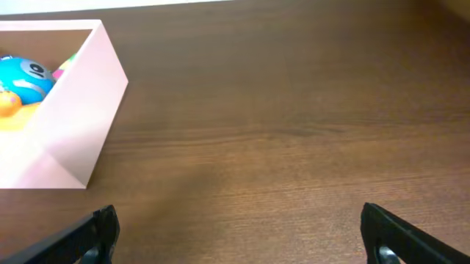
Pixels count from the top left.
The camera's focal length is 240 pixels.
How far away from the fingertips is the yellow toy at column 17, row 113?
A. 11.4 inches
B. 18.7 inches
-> A. 11.4 inches
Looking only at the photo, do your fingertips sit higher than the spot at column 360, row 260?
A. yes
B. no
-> A. yes
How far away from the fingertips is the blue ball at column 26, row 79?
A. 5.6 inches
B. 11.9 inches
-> B. 11.9 inches
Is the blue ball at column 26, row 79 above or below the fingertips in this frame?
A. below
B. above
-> B. above
